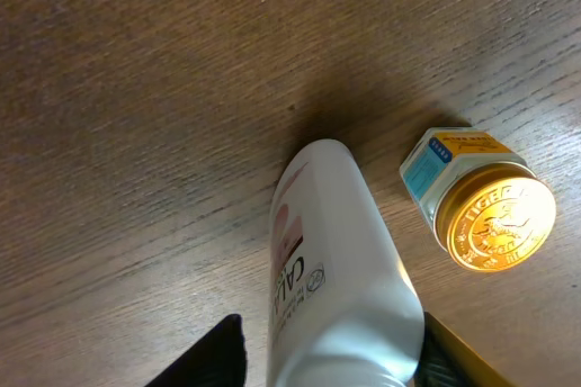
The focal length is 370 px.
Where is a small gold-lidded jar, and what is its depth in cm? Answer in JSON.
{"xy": [486, 206], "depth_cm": 11.7}
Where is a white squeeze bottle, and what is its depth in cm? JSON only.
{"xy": [347, 314], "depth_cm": 7.7}
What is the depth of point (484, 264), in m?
0.13
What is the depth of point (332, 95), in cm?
14.4
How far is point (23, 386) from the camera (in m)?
0.21
